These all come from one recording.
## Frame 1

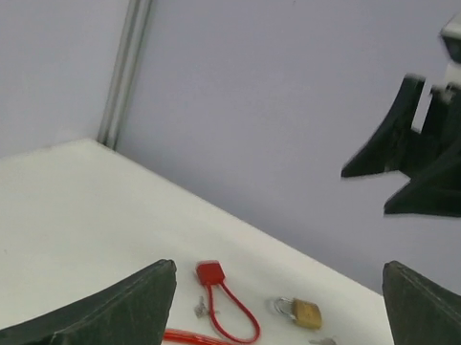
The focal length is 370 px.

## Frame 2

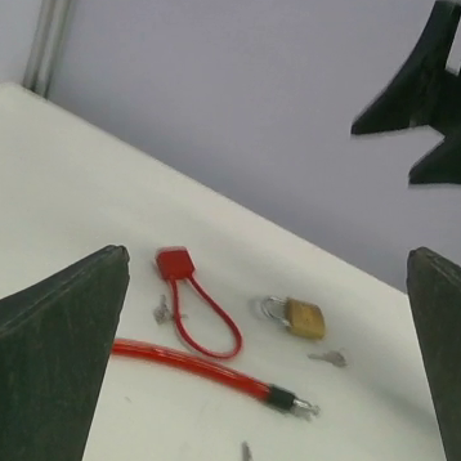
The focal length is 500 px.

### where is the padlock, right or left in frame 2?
Right

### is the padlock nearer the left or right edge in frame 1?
Right

